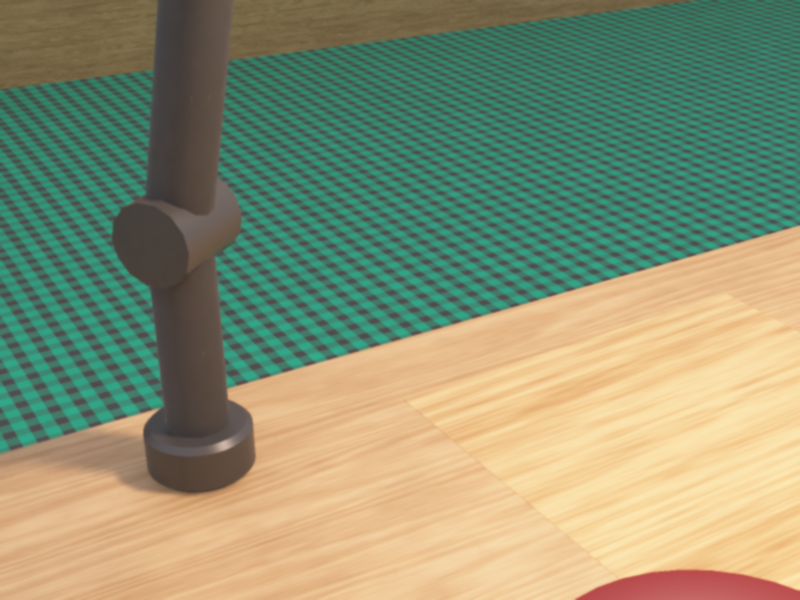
Input: Which is closer to where the photo was taken from, the spot at pixel <615, 250> or the spot at pixel <213, 396>? Answer in a sentence.
Output: The spot at pixel <213, 396> sits closer.
Input: How much distance separates the camera from the spot at pixel <188, 13>? Answer in a sentence.
Output: It's roughly 73.0 centimetres from the lens.
Input: Estimate the camera's range to the spot at pixel <142, 0>. Answer in a sentence.
Output: The spot at pixel <142, 0> sits about 379.3 centimetres away.
Input: Looking at this photo, what's the depth of the spot at pixel <126, 265>? Tell me briefly.
Output: Around 81.4 centimetres.
Input: Would the spot at pixel <212, 49> be more than 40 centimetres from the camera in this shot? Write 1 for yes and 0 for no.
Output: 1
Input: does the spot at pixel <786, 587> exceed 40 centimetres in distance from the camera
Write 1 for yes and 0 for no.
Output: 1
